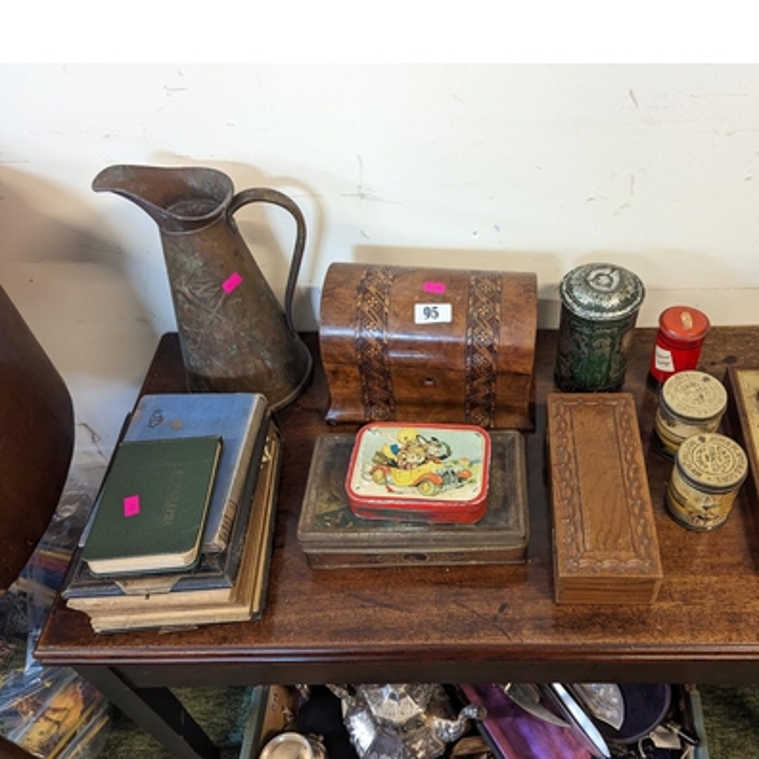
<question>Could you check if the silver plated item at (x=401, y=723) is closer to the camera than 200 centimetres? Answer yes or no.</question>
<answer>yes</answer>
<question>Could you check if the carved wooden box at (x=430, y=345) is closer to the camera than 200 centimetres? Answer yes or no.</question>
<answer>yes</answer>
<question>Could you check if the spot at (x=413, y=727) is closer to the camera than 280 centimetres? Answer yes or no.</question>
<answer>yes</answer>
